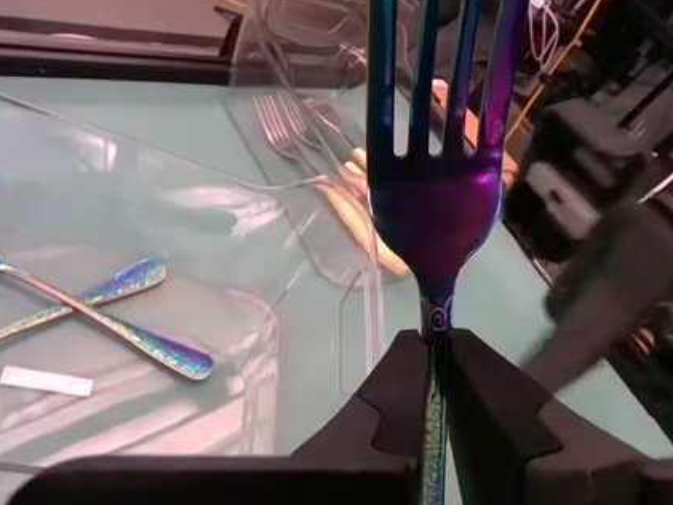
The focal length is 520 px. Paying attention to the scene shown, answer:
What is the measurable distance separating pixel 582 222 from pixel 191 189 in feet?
0.980

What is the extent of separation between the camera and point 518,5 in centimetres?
8.5

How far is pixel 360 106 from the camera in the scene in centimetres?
57.8

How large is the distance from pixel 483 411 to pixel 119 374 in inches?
10.10

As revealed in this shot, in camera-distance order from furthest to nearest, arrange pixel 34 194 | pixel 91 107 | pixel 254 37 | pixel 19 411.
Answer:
pixel 254 37
pixel 91 107
pixel 34 194
pixel 19 411

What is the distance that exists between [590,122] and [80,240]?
288mm

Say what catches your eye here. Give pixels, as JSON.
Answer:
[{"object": "iridescent fork", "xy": [437, 159]}]

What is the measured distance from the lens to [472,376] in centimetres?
8.0

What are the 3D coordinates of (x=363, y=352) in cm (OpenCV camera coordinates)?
(2.0, 7.2, 37.1)

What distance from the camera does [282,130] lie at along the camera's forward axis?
1.583ft

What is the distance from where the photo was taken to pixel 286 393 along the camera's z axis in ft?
1.061

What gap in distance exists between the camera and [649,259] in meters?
0.135

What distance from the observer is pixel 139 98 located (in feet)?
1.419

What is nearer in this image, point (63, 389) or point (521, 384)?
point (521, 384)

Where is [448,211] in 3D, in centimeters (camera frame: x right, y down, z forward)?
(2.1, -0.8, 9.4)

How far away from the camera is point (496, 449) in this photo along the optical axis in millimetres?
65

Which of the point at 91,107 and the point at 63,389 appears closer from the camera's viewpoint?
the point at 63,389

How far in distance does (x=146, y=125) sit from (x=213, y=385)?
22.1 cm
